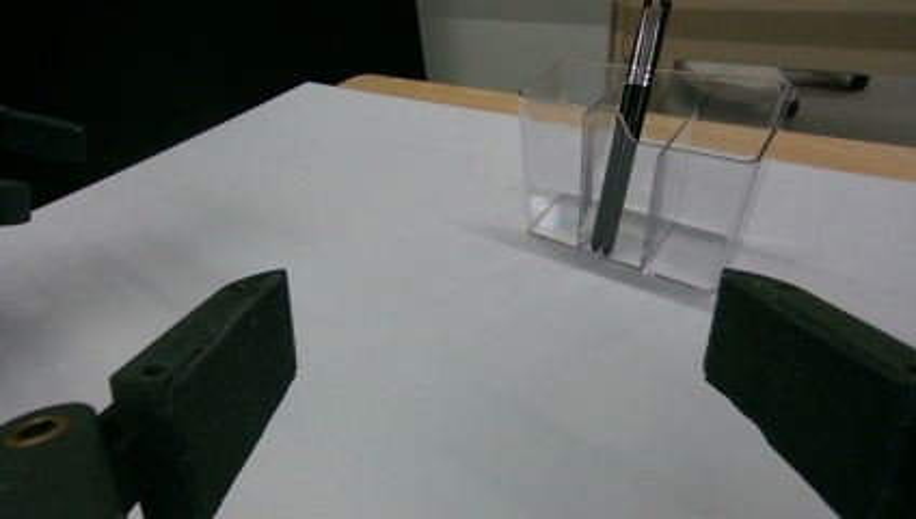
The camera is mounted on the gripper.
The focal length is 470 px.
From this photo, how wide is the holder in centimetres? Roughly is fine. -> Probably around 12 centimeters.
Compute the norm of the vector from the pen seen at [644, 59] to the holder seen at [716, 113]. In centimetres, please. Roughly is fine. -> Looks like 5 centimeters.
What's the depth of the pen seen at [644, 59] in this frame in centimetres? Roughly is fine. -> Roughly 27 centimeters.
